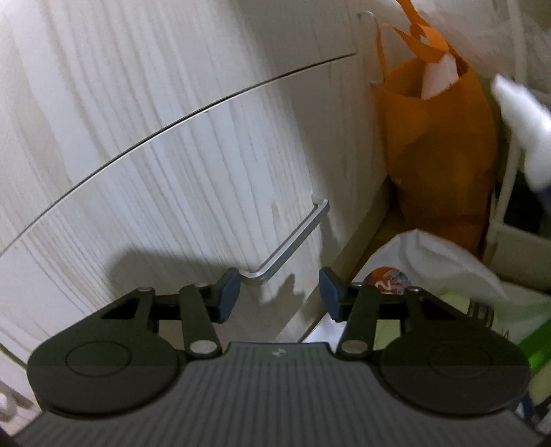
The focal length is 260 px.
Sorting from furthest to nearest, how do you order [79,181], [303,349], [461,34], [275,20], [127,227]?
[461,34], [275,20], [127,227], [79,181], [303,349]

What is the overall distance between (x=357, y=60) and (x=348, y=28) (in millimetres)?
38

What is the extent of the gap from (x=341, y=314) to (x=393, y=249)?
0.296 meters

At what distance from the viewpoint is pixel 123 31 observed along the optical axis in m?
0.076

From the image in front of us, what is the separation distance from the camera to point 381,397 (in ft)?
0.137

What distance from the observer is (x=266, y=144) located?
0.168 metres

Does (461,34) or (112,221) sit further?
(461,34)

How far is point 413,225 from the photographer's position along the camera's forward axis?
396 millimetres

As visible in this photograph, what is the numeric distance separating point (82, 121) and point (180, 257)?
92 mm

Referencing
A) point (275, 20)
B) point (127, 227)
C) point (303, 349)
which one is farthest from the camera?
point (275, 20)

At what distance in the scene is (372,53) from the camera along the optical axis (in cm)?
25.7

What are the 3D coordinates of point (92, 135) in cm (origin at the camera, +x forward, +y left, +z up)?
(8.3, 7.8, 3.4)

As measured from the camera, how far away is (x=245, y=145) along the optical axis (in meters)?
0.153

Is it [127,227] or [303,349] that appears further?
[127,227]

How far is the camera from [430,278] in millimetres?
300

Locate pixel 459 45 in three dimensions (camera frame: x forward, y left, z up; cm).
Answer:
(22.7, -25.2, 23.8)

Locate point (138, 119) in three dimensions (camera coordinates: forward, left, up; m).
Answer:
(0.098, 0.063, 0.044)

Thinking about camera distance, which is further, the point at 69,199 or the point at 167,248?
the point at 167,248

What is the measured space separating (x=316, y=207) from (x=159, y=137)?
164 millimetres

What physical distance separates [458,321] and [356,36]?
0.282m

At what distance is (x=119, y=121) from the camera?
91 mm

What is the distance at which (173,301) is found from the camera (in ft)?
0.293

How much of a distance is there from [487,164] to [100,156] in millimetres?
393
